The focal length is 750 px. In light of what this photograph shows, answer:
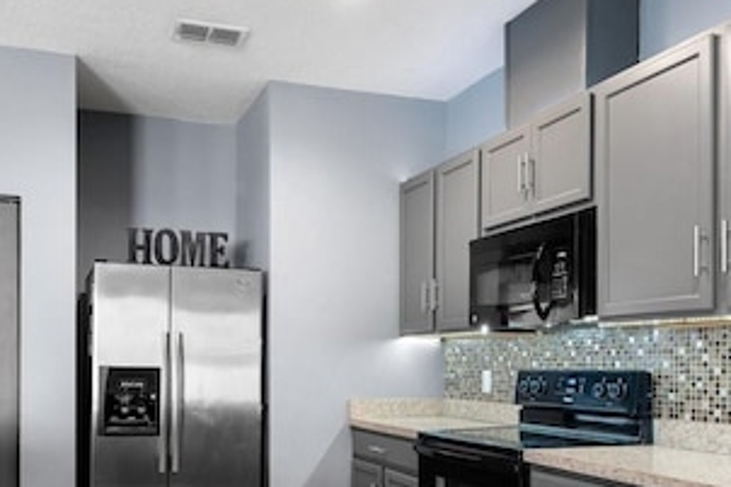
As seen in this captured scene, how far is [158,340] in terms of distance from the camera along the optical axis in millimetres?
3792

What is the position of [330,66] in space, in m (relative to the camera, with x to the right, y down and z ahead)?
(-0.20, -0.90, 4.10)

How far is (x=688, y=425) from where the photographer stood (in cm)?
281

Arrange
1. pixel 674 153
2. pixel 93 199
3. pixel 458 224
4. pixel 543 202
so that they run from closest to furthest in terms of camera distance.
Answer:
pixel 674 153 → pixel 543 202 → pixel 458 224 → pixel 93 199

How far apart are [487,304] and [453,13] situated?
129 centimetres

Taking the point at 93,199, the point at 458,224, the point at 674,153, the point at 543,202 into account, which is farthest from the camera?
the point at 93,199

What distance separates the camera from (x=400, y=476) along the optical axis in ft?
11.8

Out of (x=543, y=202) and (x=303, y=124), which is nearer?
(x=543, y=202)

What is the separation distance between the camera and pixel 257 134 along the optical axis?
14.6ft

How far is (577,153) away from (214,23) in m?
1.71

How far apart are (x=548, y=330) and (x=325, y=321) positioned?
1.22 m

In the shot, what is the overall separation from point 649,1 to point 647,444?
1752mm

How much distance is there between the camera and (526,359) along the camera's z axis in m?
3.78

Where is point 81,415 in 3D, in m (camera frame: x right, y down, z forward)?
(-1.54, 0.93, 3.85)

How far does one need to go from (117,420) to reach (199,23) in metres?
1.96

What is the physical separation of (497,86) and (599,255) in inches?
63.5

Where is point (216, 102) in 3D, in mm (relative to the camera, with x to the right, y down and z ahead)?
(-901, -820, 4584)

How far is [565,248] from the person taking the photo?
3.04 m

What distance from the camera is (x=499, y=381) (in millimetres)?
3969

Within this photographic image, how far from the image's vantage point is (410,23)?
364cm

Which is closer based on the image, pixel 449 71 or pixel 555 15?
pixel 555 15

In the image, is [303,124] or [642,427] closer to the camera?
[642,427]

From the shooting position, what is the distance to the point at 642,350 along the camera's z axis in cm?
310
